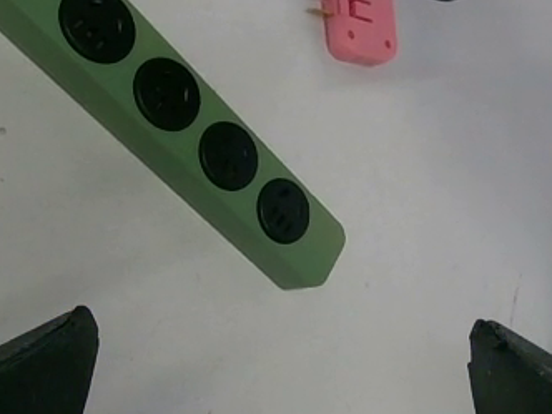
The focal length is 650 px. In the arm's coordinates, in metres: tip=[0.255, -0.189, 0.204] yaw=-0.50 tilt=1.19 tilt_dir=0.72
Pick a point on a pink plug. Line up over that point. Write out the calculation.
Pink plug: at (354, 9)
Going straight down, the gripper lands at: (15, 346)
Error right in the picture ≈ 0.192 m
Error up in the picture ≈ 0.231 m
Picture right, in the arm's axes = (cos(yaw), sin(yaw)) = (cos(-0.50), sin(-0.50)) = (0.878, -0.479)
Picture up, in the arm's axes = (-sin(yaw), cos(yaw)) = (0.479, 0.878)
Move = error right × picture right + error up × picture up = 0.192 × (0.878, -0.479) + 0.231 × (0.479, 0.878) = (0.279, 0.111) m
Target = tip + move = (0.255, -0.189) + (0.279, 0.111) = (0.534, -0.078) m
Distance to move = √(0.279² + 0.111²) = 0.300 m
Lined up before the move (within 0.02 m)? 0.300 ≥ 0.02, so no
